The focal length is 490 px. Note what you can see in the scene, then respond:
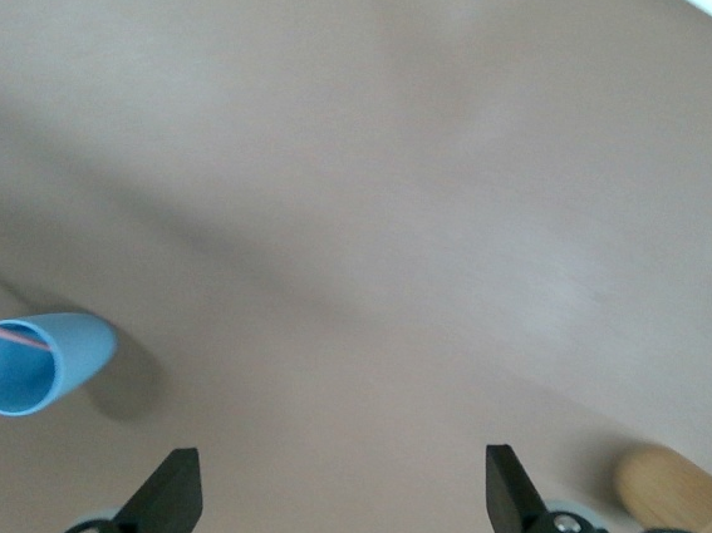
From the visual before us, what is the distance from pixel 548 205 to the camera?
45.6 cm

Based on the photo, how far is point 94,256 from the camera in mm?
487

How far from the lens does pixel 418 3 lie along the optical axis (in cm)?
45.1

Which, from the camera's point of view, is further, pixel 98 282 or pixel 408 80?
pixel 98 282

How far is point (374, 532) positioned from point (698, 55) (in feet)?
1.83

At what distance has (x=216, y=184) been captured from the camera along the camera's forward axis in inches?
18.70

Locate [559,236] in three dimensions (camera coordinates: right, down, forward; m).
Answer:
(0.195, -0.029, 0.457)

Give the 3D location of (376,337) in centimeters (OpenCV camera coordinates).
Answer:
(2.0, 7.0, 47.6)

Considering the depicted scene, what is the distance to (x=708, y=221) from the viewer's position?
44.6 centimetres

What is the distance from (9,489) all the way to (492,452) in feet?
1.89

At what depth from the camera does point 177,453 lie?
0.14m

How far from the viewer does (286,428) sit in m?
0.49

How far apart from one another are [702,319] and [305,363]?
1.277 ft

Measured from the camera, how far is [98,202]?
1.582 feet

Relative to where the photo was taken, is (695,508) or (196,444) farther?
(196,444)

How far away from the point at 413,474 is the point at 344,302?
0.19 m

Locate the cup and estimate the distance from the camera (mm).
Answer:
[42, 364], 454 mm
